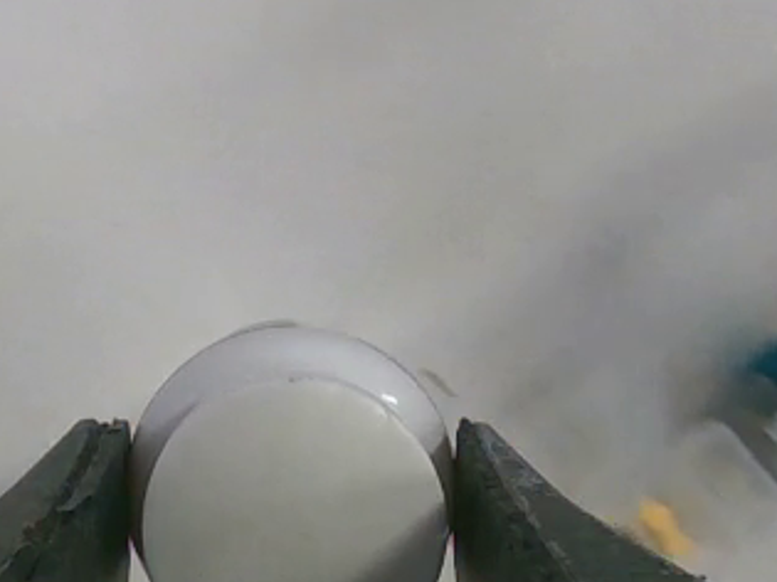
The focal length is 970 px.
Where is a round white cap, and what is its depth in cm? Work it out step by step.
Position in the image: (294, 553)
Edges: (134, 504), (450, 504)
Apparent size = 450 − 134 = 316 px
True size ≈ 4.1 cm
Distance from the camera = focal length × true size ÷ apparent size = 970 × 4.1 ÷ 316 = 12.6 cm
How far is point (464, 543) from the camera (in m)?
0.124
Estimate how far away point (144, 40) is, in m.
0.349
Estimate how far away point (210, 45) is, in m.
0.355
